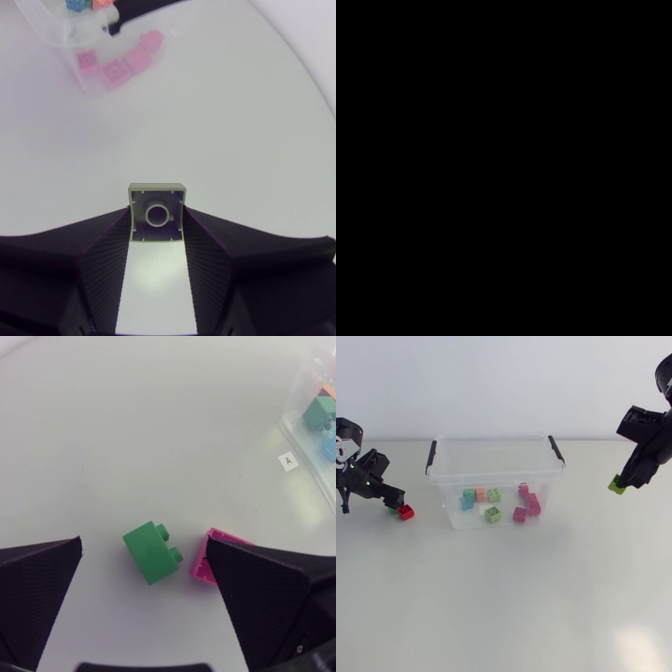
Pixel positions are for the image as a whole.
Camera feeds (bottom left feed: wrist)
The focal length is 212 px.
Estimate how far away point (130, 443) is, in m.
0.171
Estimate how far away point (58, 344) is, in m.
0.249
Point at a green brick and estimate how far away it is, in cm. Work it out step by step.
Pixel: (152, 553)
Opposite edges: (139, 527), (168, 575)
Span in the image = √((168 − 139)² + (575 − 527)²) = 56 px
Real span ≈ 3.3 cm
Distance = focal length × real span / span in the image = 212 × 3.3 / 56 = 12.5 cm
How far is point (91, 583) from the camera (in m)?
0.137
